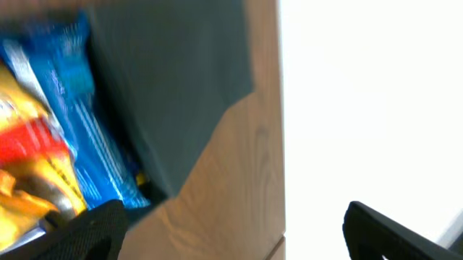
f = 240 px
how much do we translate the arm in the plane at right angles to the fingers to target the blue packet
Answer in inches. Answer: Left by 5.8 in, up by 2.0 in
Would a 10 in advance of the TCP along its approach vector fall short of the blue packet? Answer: No
